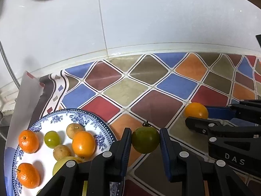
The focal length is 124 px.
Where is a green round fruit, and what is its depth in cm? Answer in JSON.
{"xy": [145, 139], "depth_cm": 10.9}
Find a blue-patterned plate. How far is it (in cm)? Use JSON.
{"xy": [99, 122], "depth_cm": 17.5}
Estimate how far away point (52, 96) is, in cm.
24.4
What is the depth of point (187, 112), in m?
0.174
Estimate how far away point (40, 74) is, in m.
0.243
